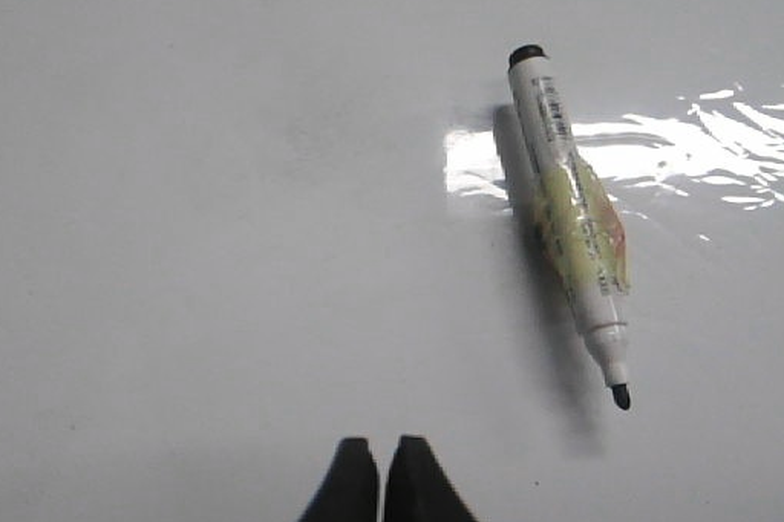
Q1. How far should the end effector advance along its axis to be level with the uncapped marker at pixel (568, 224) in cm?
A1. 13.7

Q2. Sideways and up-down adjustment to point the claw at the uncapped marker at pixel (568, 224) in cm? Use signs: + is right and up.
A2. [+6.3, +0.2]

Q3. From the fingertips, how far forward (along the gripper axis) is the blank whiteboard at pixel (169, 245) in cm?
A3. 15.9

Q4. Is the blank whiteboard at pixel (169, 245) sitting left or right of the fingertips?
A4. left

